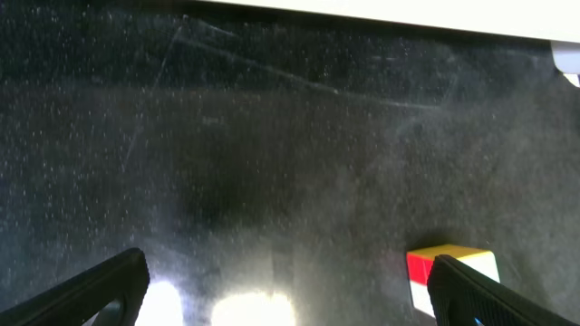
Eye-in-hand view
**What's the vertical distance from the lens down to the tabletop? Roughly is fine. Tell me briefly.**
It's 25 centimetres up.

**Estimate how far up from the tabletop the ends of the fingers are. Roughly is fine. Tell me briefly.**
The drop is 15 centimetres.

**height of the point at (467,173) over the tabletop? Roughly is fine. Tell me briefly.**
It's 0 centimetres up.

